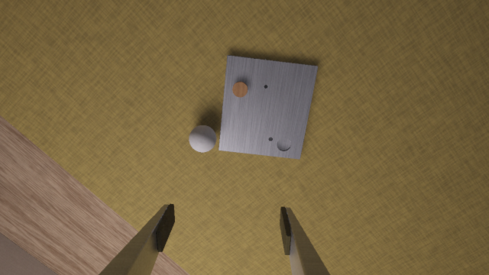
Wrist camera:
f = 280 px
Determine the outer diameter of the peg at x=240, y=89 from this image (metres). 0.023
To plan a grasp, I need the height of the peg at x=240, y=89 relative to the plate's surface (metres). 0.007
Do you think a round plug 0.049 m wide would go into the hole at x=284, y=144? No.
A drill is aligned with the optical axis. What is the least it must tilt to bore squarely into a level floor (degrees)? 19
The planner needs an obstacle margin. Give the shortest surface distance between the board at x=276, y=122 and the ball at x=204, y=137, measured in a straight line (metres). 0.007
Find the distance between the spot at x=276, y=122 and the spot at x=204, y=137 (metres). 0.115
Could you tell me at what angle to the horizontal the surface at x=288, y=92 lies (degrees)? 0
